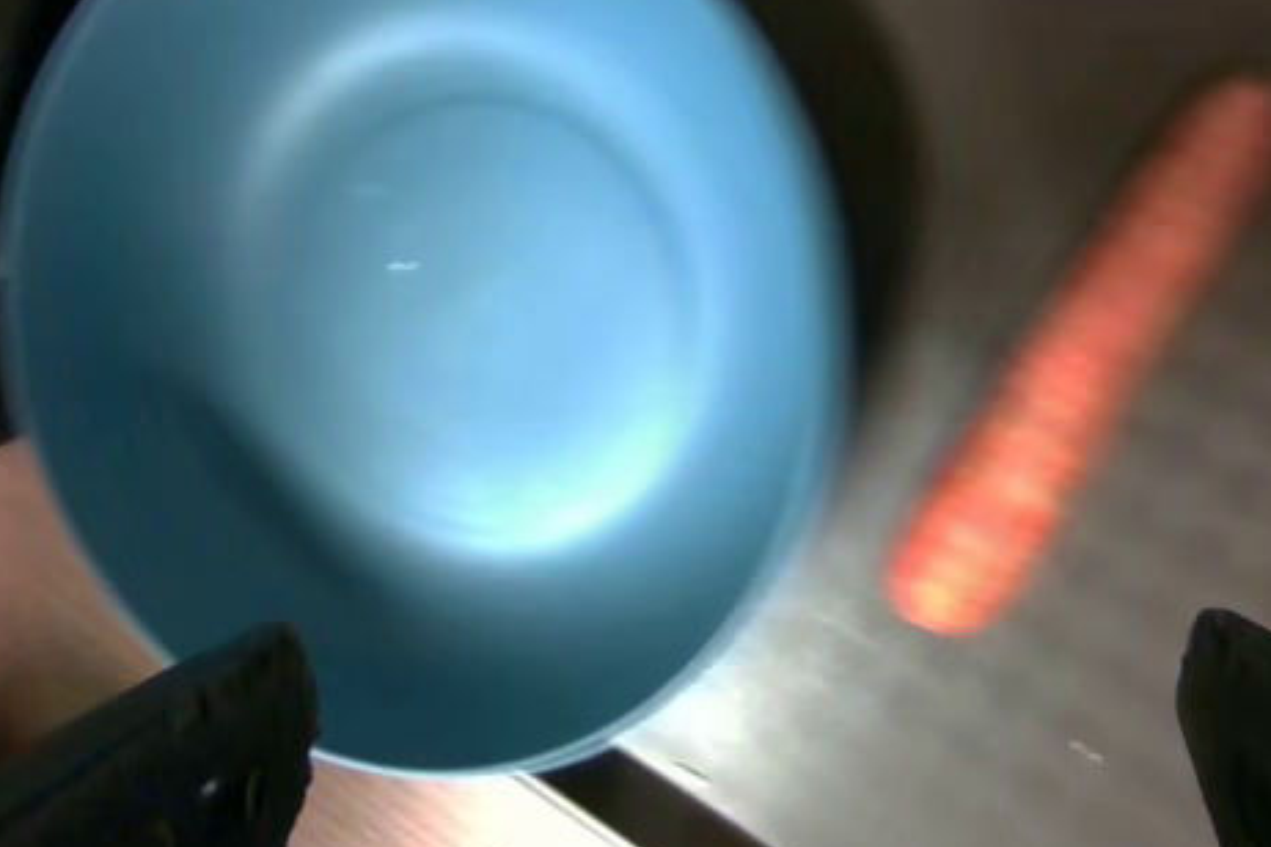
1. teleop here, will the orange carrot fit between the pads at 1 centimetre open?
No.
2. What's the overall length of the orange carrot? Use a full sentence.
Measured along its longest side, the orange carrot is about 13.3 centimetres.
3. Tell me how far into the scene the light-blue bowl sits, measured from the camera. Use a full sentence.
Along the camera's viewing axis, the light-blue bowl is 24.1 centimetres out.
